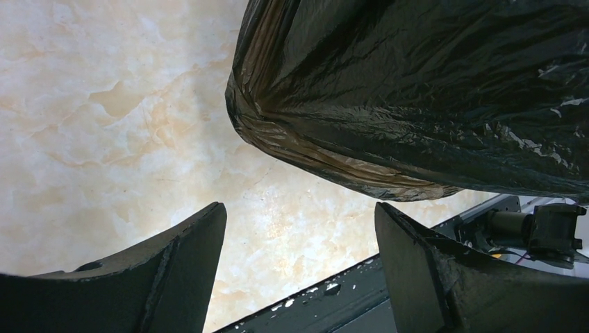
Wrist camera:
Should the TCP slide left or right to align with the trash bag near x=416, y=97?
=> right
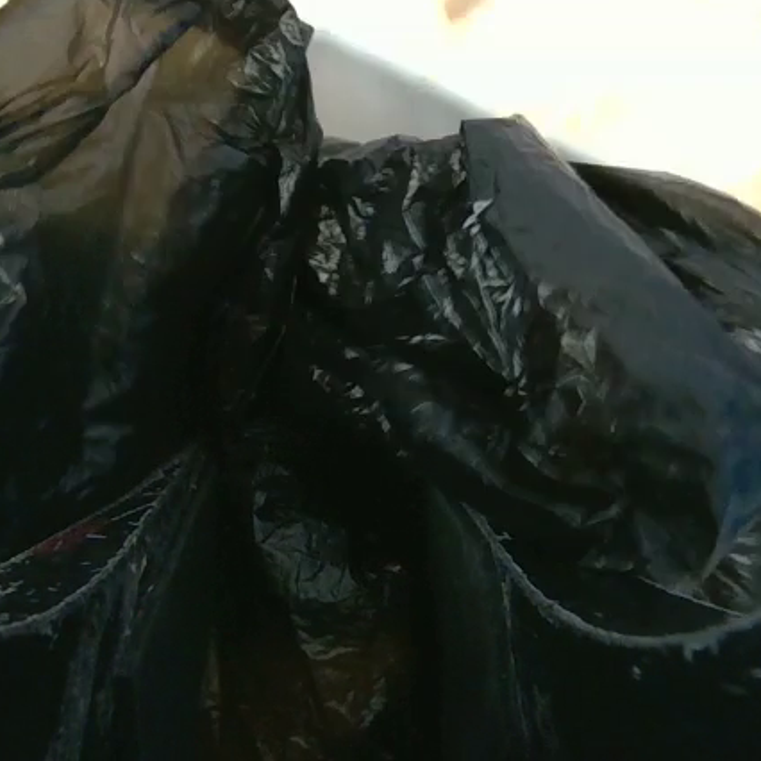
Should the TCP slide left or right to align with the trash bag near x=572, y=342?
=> right
